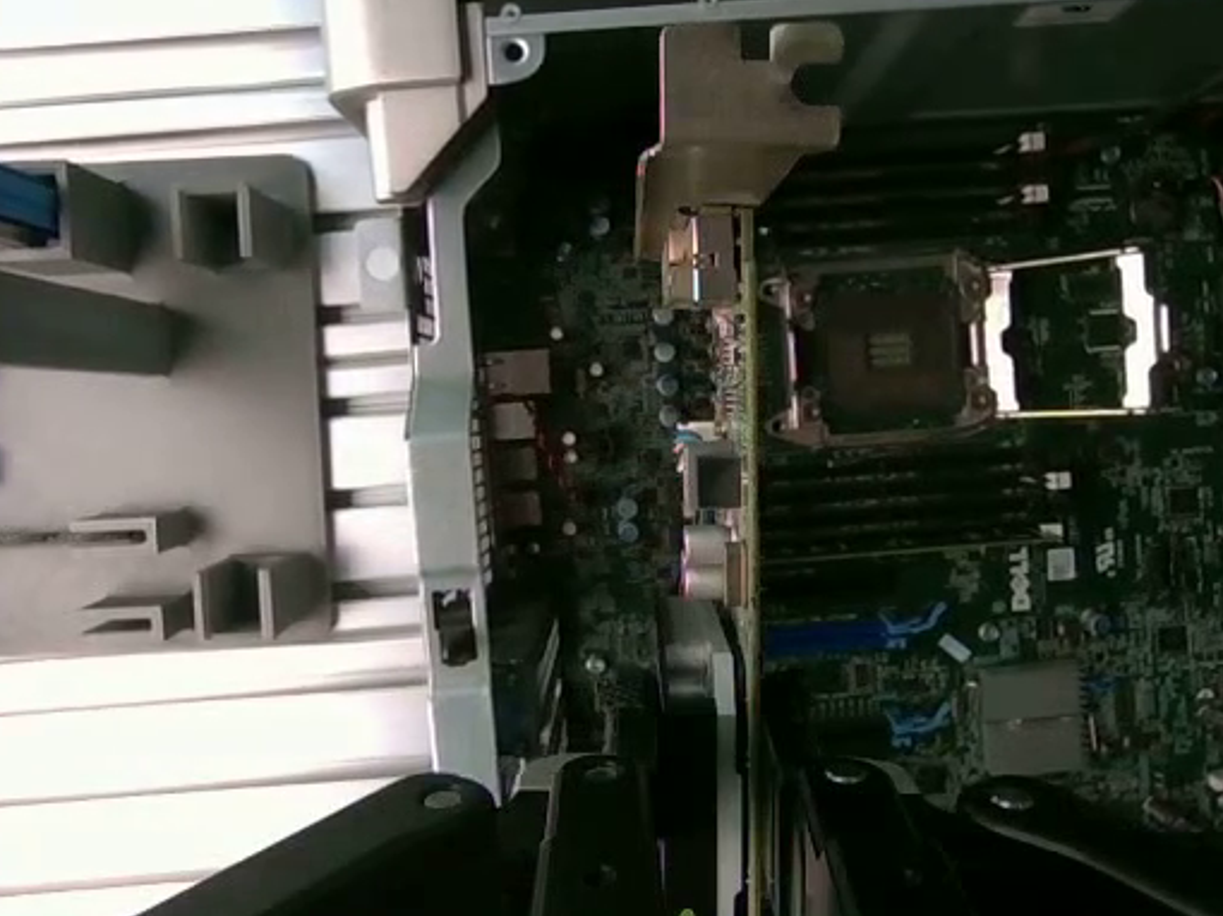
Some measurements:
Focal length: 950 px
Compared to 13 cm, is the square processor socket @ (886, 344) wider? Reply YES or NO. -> NO
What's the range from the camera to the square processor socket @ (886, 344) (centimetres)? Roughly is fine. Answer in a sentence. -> From the viewpoint of this photo, the square processor socket @ (886, 344) is 39 cm away.
